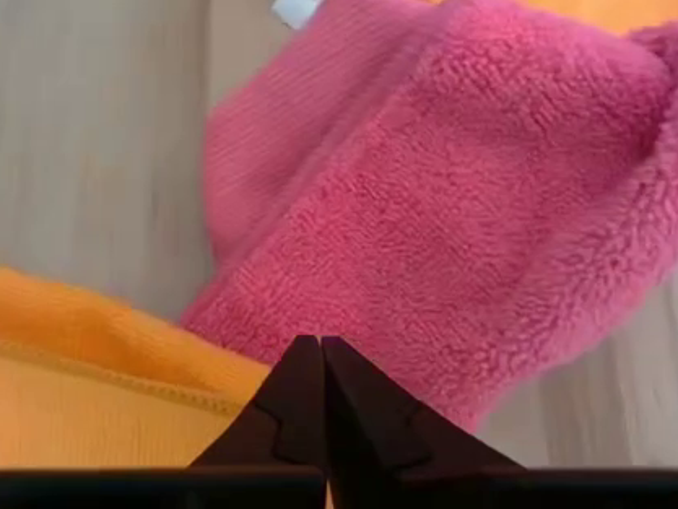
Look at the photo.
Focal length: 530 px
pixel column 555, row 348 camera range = 133 mm
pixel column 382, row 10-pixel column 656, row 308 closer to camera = pixel column 382, row 10
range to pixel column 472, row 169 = 141 mm
